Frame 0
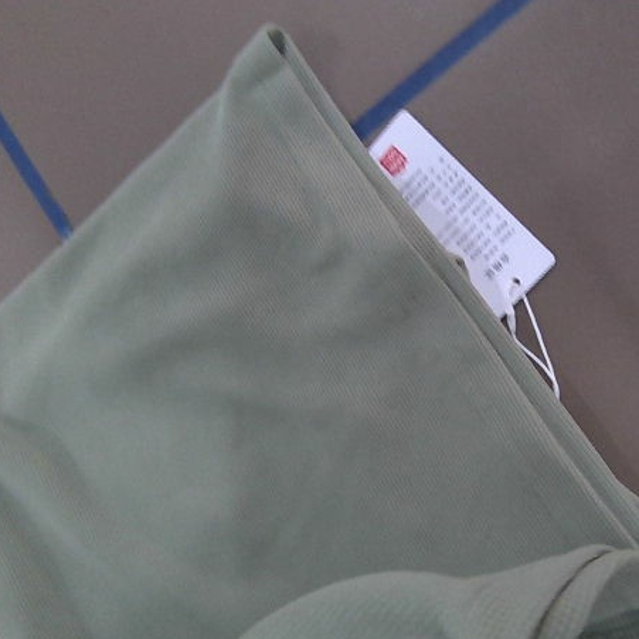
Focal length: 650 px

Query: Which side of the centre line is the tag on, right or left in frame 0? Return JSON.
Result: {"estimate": "right"}
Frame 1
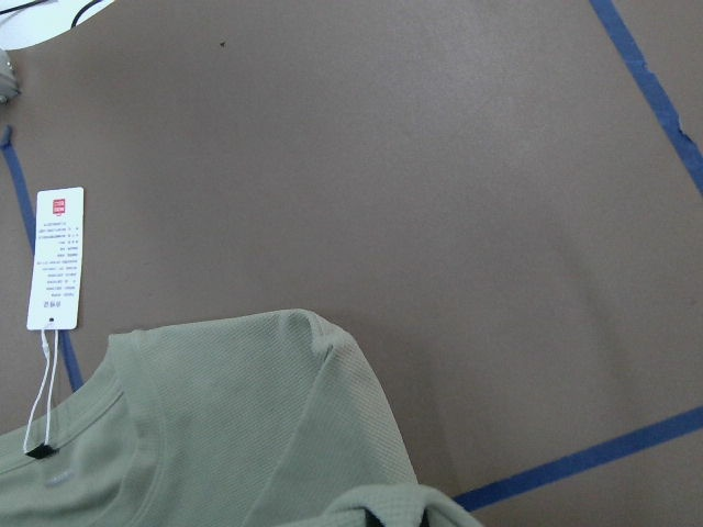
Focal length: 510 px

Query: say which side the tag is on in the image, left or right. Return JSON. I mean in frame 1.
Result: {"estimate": "left"}
